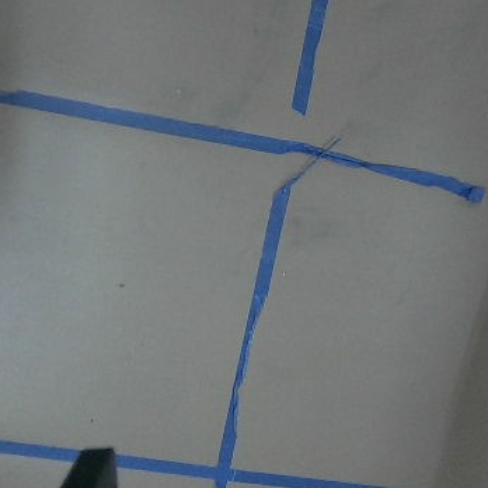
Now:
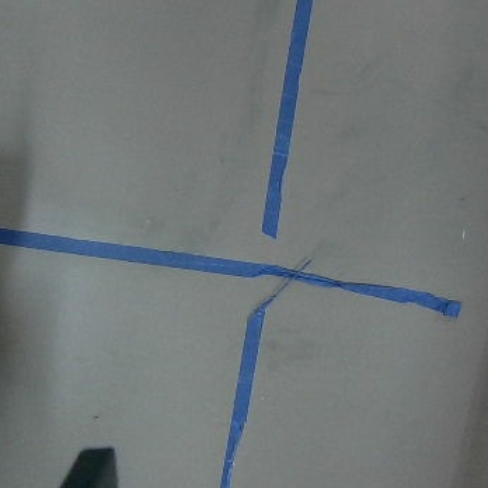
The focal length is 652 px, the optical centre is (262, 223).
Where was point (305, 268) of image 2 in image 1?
[332, 147]
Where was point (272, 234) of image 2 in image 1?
[302, 111]
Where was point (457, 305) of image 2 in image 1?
[481, 190]
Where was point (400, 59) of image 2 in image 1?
out of view
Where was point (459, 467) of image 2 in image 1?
[469, 347]
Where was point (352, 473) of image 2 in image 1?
[367, 348]
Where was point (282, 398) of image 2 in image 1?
[303, 275]
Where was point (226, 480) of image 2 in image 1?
[246, 350]
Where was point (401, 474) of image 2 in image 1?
[414, 352]
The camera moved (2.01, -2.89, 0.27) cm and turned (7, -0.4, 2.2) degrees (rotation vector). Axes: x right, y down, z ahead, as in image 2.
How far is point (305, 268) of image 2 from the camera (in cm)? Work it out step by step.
In image 1: (332, 147)
Lens distortion: small
Corrected for the turn = (332, 147) rotated by (-7, 0.4, -2.2) degrees = (335, 224)
Shift in y = 224 - 268 = -44 px
Pixels from centre = 224 - 223 = 1 px
Depth = (focal length * move down - pixels from centre * move ahead) / shift = (652 * (-2.89) - 1 * 0.27) / (-44) = (-1884.28 - 0.27) / (-44) = -1884.55 / (-44) = 42.8 cm
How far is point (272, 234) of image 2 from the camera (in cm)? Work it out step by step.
In image 1: (302, 111)
Lens distortion: small
Corrected for the turn = (302, 111) rotated by (-7, 0.4, -2.2) degrees = (303, 190)
Shift in y = 190 - 234 = -44 px
Pixels from centre = 190 - 223 = -33 px
Depth = (focal length * move down - pixels from centre * move ahead) / shift = (652 * (-2.89) - (-33) * 0.27) / (-44) = (-1884.28 - (-8.91)) / (-44) = -1875.37 / (-44) = 42.6 cm
